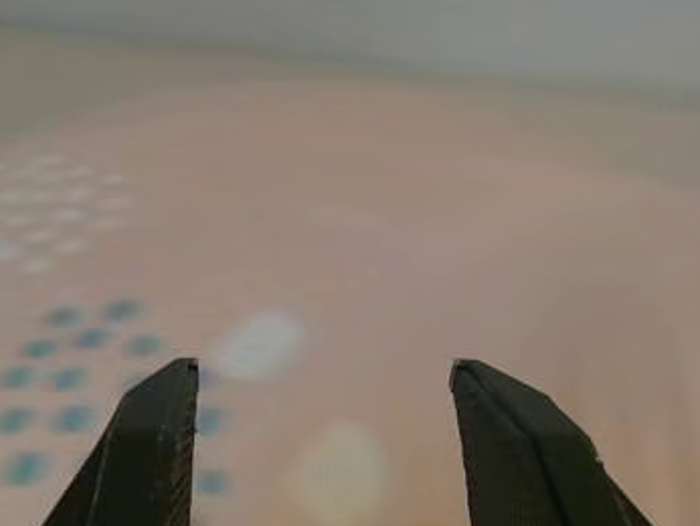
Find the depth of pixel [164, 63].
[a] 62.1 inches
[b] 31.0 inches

b

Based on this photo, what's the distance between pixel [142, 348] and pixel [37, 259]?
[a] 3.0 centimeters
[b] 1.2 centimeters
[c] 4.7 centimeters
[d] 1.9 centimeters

c

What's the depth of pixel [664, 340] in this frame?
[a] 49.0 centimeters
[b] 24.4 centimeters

b

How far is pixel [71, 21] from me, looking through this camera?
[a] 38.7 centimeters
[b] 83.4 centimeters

b

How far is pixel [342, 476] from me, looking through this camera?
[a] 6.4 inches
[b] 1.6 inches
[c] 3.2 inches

a

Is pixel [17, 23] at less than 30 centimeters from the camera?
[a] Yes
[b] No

b

